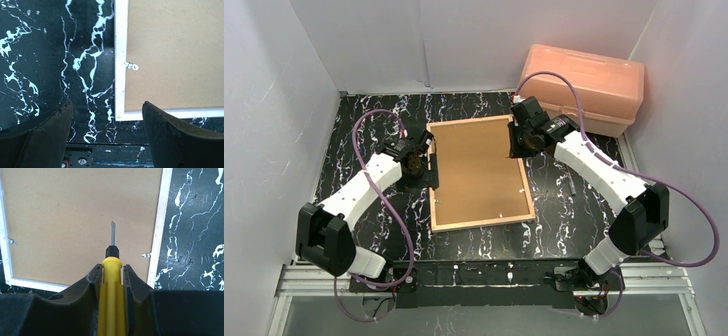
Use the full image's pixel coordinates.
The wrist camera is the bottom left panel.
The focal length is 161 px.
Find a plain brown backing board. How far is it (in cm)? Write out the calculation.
Pixel: (75, 206)
Edge pixels: (6, 221), (154, 221)
Span in pixels = 154 − 6 = 148 px
Physical span ≈ 30.5 cm
Distance = focal length × physical span / span in pixels = 161 × 30.5 / 148 = 33.2 cm
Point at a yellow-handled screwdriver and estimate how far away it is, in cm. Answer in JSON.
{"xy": [112, 302], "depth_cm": 11.0}
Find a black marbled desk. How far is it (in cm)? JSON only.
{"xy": [203, 203], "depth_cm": 28.1}
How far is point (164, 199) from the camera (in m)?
0.28
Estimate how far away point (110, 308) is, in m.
0.11
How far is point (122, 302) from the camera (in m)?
0.11
